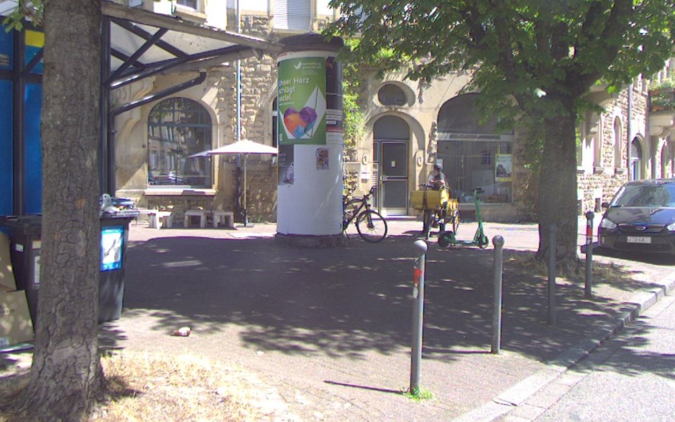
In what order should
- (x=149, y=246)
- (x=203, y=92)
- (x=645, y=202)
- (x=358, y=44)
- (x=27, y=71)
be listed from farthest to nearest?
1. (x=203, y=92)
2. (x=645, y=202)
3. (x=149, y=246)
4. (x=358, y=44)
5. (x=27, y=71)

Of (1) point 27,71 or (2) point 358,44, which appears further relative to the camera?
(2) point 358,44

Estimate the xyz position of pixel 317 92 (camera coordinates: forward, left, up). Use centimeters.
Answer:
(1186, 41, 224)

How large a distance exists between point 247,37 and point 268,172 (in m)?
11.4

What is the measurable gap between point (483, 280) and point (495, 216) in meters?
11.9

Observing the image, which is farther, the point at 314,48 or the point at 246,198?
the point at 246,198

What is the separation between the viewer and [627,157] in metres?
27.1

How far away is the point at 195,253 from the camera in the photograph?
10.3 metres

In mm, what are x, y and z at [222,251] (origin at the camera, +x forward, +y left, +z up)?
(10692, 2059, -701)

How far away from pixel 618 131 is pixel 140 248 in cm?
2226

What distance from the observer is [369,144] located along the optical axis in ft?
60.0

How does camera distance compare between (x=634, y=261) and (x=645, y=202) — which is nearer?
(x=634, y=261)

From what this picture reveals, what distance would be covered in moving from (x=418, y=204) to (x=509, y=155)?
7404mm

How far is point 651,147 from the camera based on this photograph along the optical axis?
31.2m

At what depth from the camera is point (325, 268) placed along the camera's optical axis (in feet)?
29.4

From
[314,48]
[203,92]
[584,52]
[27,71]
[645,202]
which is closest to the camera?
[27,71]

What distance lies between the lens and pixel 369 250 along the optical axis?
1122 cm

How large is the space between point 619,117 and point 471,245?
56.3 ft

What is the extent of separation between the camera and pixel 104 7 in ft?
10.1

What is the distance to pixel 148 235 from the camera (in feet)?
41.5

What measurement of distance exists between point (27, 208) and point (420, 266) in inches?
234

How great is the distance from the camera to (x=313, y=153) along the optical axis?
11.9 m

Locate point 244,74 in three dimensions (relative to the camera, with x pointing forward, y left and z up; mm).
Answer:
(16709, 2630, 3693)
